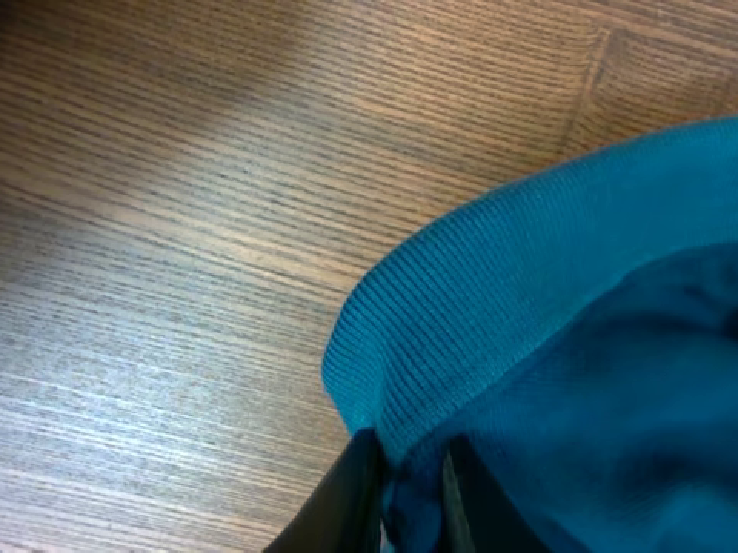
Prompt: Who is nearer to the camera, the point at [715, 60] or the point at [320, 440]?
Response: The point at [715, 60]

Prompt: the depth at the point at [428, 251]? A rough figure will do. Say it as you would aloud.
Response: Ten centimetres

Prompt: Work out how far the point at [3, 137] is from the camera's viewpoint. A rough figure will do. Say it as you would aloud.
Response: Sixteen centimetres

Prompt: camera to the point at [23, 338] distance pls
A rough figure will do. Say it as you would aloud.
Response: Seventeen centimetres

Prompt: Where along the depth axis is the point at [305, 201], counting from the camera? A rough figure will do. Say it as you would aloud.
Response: Fifteen centimetres

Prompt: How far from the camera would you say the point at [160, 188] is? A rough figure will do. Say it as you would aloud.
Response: Fifteen centimetres

